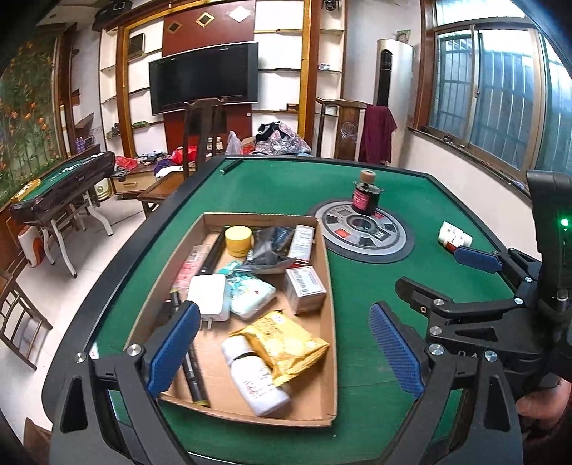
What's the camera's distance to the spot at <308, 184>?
56.9 centimeters
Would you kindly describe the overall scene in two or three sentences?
A black gripper reaches over a large green-topped table in a bright room with windows on the right. On the table are a cardboard box of assorted packages, a round grey and black panel and a dark jar with a lid. In the background there are wooden chairs, shelves and a wall-mounted television.
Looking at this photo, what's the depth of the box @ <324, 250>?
29.4 centimeters
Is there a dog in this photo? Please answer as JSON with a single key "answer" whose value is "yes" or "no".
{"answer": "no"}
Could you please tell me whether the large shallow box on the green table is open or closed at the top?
The box is open at the top.
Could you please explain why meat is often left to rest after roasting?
Resting lets the juices settle back through the meat, so less is lost when it is carved.
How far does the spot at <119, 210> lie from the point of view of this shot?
186.7 centimeters
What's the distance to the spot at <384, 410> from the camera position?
15.3 centimeters
